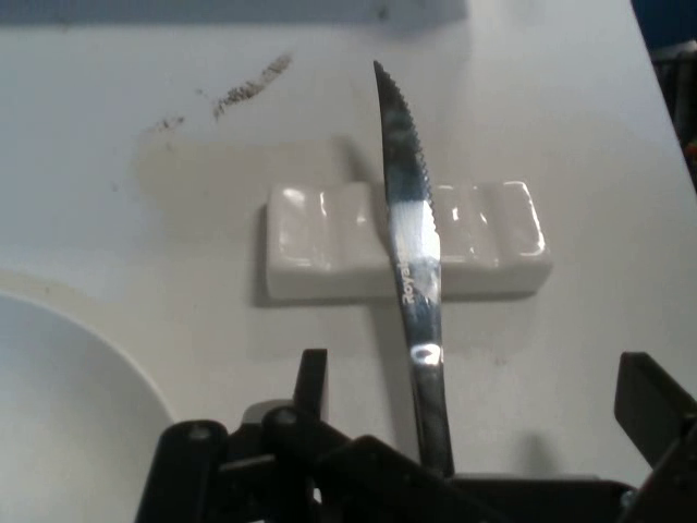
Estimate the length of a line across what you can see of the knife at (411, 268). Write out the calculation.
True size ≈ 1.6 cm
Endpoints: (394, 270), (440, 265)
Size in the image = √((440 − 394)² + (270 − 265)²) = 46 px
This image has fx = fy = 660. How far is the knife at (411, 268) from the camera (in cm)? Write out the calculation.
Distance from the camera = focal length × true size ÷ size in the image = 660 × 1.6 ÷ 46 = 23.0 cm
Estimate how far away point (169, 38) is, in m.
0.293
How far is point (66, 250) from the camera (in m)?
0.243
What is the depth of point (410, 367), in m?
0.225
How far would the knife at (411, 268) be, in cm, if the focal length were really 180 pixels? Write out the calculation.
Distance from the camera = focal length × true size ÷ size in the image = 180 × 1.6 ÷ 46 = 6.3 cm
